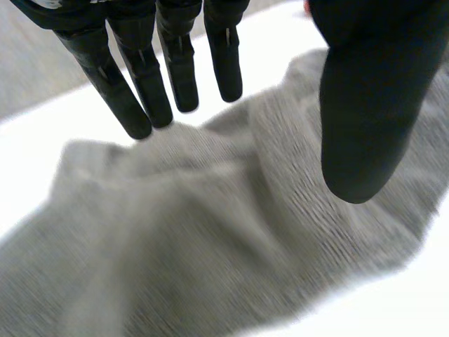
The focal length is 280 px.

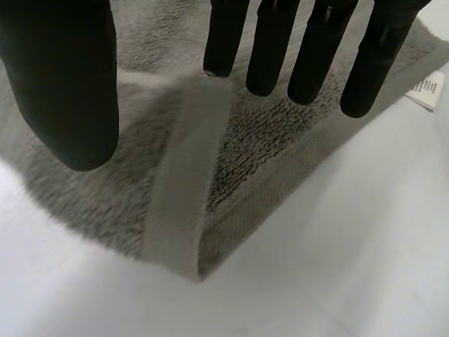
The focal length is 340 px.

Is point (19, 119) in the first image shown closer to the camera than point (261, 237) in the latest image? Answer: nope
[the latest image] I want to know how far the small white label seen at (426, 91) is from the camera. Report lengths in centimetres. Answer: 25.7
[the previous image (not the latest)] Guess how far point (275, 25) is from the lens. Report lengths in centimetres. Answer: 66.4
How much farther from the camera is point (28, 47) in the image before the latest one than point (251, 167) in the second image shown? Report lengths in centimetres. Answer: 35.8
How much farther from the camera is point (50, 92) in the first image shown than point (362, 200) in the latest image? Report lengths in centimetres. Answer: 40.0
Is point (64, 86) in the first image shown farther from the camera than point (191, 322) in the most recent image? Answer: yep
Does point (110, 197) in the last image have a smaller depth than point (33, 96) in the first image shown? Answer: yep
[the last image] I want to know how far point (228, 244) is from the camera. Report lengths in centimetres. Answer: 16.2
